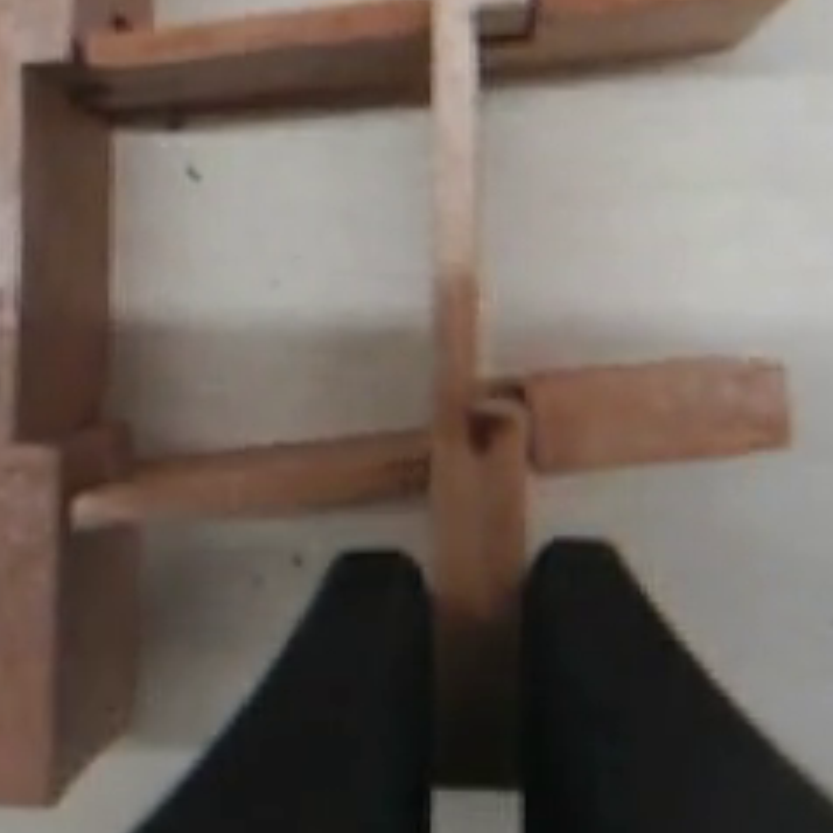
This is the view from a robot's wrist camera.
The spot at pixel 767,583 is 0.0 cm above the table.
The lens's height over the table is 14.2 cm.
